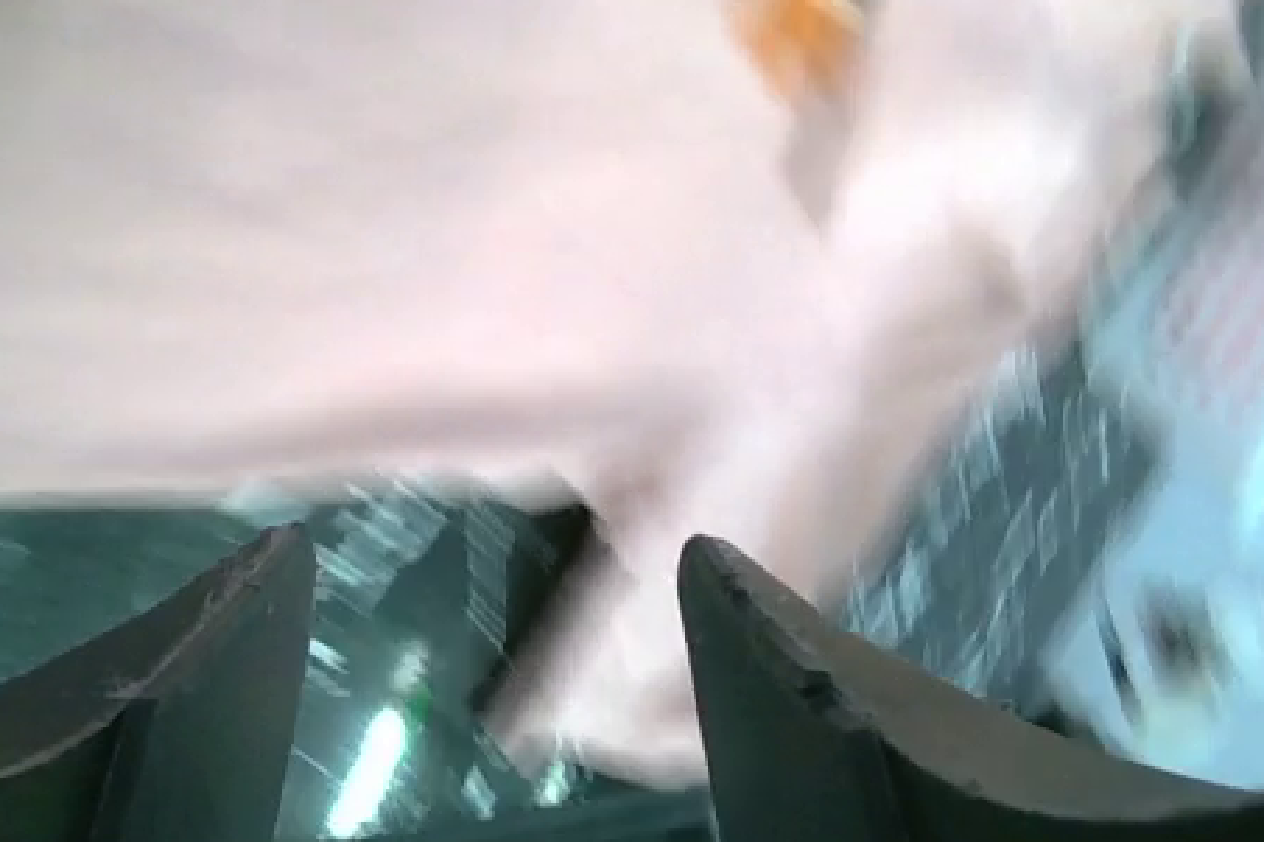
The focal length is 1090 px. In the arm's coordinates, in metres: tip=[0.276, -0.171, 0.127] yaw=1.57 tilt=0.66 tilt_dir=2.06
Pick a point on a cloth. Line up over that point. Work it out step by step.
Cloth: pixel (144, 116)
Going straight down, the gripper lands at: (182, 250)
Offset right in the picture ≈ -0.003 m
Offset up in the picture ≈ 0.030 m
Picture right, in the arm's axes = (cos(yaw), sin(yaw)) = (cos(1.57), sin(1.57)) = (0.001, 1.000)
Picture up, in the arm's axes = (-sin(yaw), cos(yaw)) = (-1.000, 0.001)
Move = offset right × picture right + offset up × picture up = -0.003 × (0.001, 1.000) + 0.030 × (-1.000, 0.001) = (-0.030, -0.003) m
New position = tip + move = (0.276, -0.171) + (-0.030, -0.003) = (0.246, -0.174) m
Distance to move = √((-0.030)² + (-0.003)²) = 0.030 m
Lined up before moving (within 0.02 m)? 0.030 ≥ 0.02, so no
